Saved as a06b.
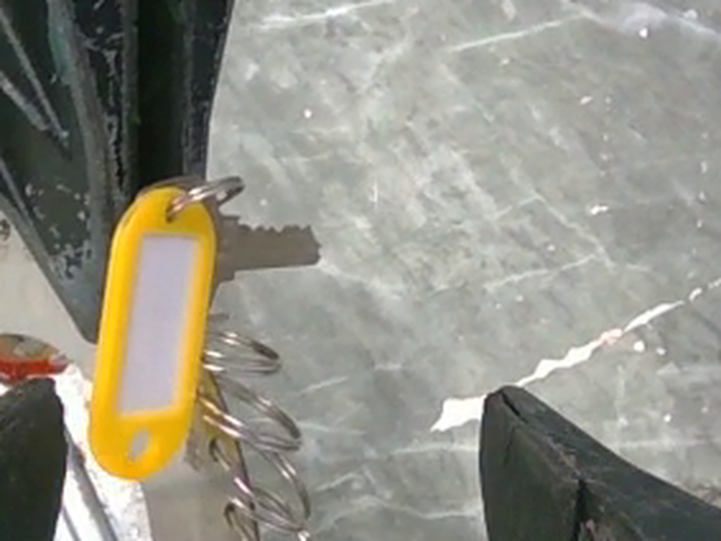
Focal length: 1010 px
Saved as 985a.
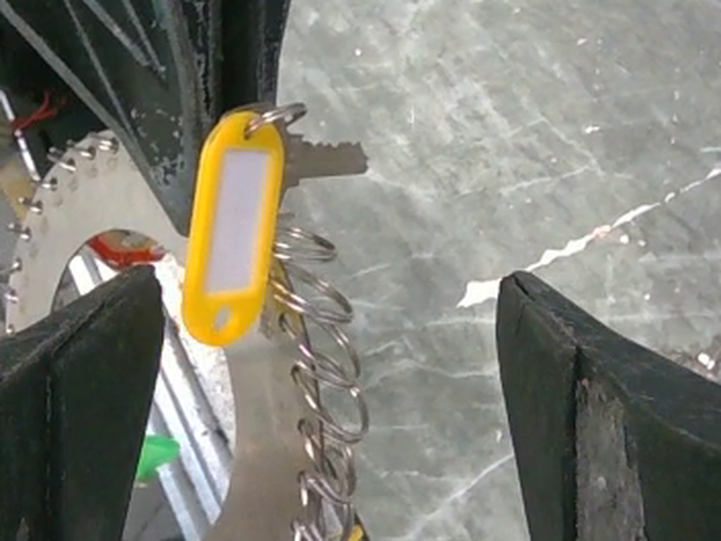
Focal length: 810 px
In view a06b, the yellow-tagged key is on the left.
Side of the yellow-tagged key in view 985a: left.
